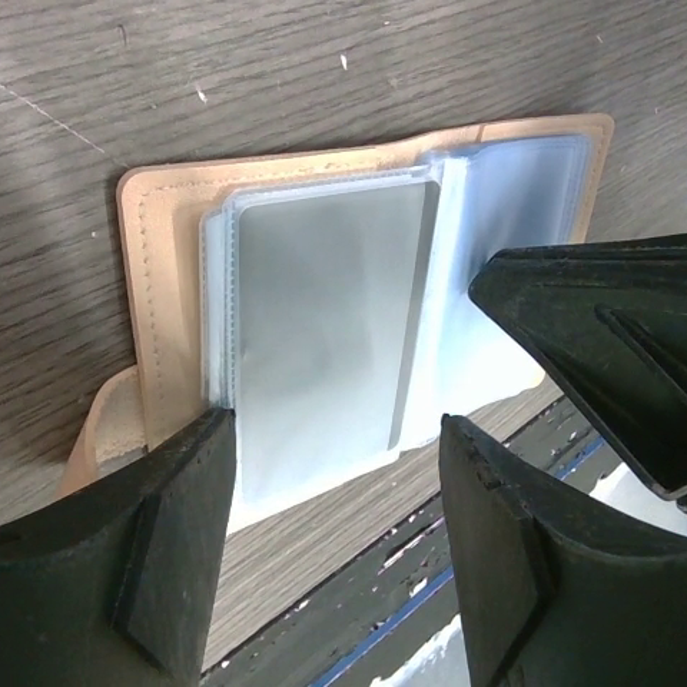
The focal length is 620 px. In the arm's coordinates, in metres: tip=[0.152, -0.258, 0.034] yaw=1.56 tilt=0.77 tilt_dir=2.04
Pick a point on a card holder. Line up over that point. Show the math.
Card holder: at (355, 349)
Where the gripper would land: (289, 388)
Error right in the picture ~ 0.022 m
Error up in the picture ~ 0.003 m
Picture right, in the arm's axes = (cos(yaw), sin(yaw)) = (cos(1.56), sin(1.56)) = (0.011, 1.000)
Picture up, in the arm's axes = (-sin(yaw), cos(yaw)) = (-1.000, 0.011)
Move = error right * picture right + error up * picture up = 0.022 * (0.011, 1.000) + 0.003 * (-1.000, 0.011) = (-0.003, 0.022) m
Target = tip + move = (0.152, -0.258) + (-0.003, 0.022) = (0.149, -0.236) m
Length of the move = sqrt((-0.003)**2 + 0.022**2) = 0.022 m
Lined up to begin with (within 0.02 m)? 0.022 >= 0.02, so no
